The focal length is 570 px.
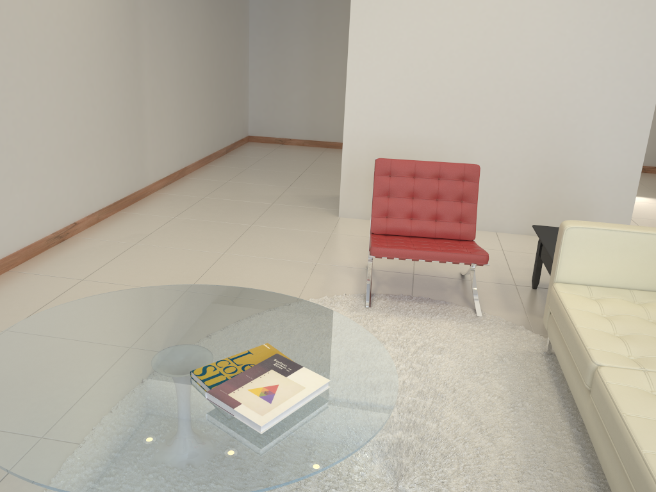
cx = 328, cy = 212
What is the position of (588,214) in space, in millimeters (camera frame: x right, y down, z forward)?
(2222, 15, 4838)

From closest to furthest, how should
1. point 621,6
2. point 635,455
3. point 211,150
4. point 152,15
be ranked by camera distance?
point 635,455, point 621,6, point 152,15, point 211,150

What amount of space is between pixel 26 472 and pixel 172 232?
10.4ft

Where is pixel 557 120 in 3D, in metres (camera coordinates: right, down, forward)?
(1.89, -0.76, 4.67)

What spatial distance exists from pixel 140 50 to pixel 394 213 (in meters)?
2.99

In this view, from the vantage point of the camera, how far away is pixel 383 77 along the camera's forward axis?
15.8ft

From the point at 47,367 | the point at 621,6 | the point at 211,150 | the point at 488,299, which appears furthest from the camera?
the point at 211,150

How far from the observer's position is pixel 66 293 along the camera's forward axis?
3.46m

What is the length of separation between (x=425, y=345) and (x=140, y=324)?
151 cm

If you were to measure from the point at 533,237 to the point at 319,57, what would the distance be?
4542 millimetres

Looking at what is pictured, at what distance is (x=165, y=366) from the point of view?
2.03 m

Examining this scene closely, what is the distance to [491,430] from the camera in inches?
94.3

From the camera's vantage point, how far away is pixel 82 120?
441 cm

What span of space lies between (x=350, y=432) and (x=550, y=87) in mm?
3760

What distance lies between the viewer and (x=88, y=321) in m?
2.32

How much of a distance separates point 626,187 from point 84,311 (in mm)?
4263

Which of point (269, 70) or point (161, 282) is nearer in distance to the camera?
point (161, 282)

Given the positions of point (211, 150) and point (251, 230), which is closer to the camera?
point (251, 230)

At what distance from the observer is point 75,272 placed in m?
3.75

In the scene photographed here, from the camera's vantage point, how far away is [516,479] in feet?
6.94

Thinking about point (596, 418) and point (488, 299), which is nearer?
point (596, 418)

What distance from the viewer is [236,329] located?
231cm

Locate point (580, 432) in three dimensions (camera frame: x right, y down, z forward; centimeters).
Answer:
(107, 93, 240)
